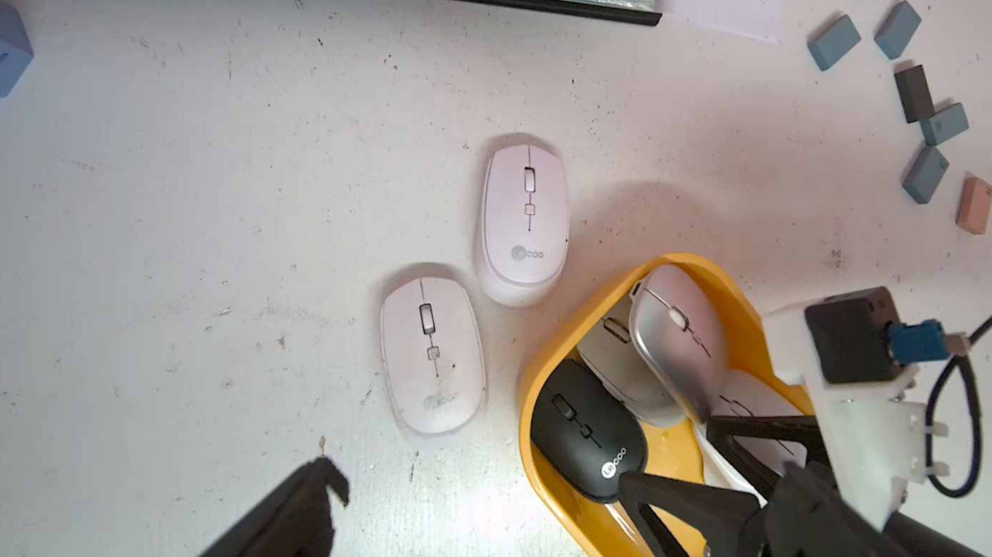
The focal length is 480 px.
### Is the black mouse within a radius of 96 millimeters around the gripper fingertips?
no

